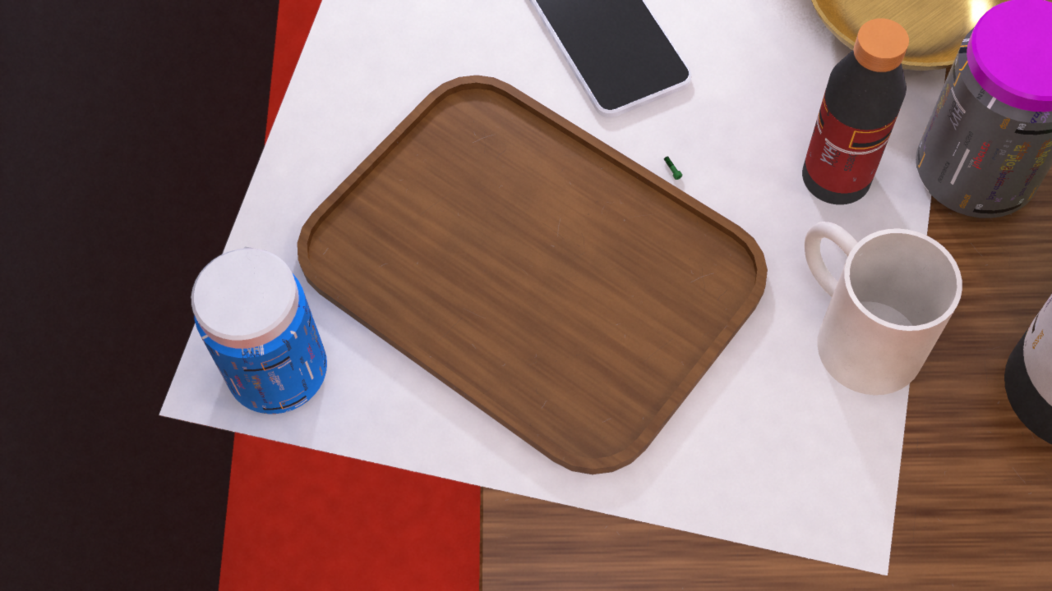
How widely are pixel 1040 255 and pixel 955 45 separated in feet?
0.571

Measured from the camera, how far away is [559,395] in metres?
0.849

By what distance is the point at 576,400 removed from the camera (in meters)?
0.847

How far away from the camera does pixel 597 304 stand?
0.878 meters

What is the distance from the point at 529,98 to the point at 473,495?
0.801m

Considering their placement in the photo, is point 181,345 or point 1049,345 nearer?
point 1049,345

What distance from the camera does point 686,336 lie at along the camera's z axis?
0.866 meters

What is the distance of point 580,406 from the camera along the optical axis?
845 millimetres

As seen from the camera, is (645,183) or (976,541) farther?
(645,183)

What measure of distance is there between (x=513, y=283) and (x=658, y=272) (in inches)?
3.83

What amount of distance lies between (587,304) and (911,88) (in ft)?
0.962

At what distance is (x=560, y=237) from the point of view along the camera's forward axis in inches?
35.54

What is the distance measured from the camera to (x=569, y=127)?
0.936 m

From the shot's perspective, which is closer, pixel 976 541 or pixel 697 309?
pixel 976 541

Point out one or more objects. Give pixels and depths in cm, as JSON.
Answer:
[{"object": "bolt", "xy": [673, 168], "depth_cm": 92.4}, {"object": "tray", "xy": [534, 271], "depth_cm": 89.1}]

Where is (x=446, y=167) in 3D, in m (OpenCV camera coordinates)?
(-0.055, -0.089, 0.931)

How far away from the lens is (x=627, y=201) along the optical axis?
91.5 centimetres

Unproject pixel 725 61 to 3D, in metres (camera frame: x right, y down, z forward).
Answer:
(0.145, -0.170, 0.972)
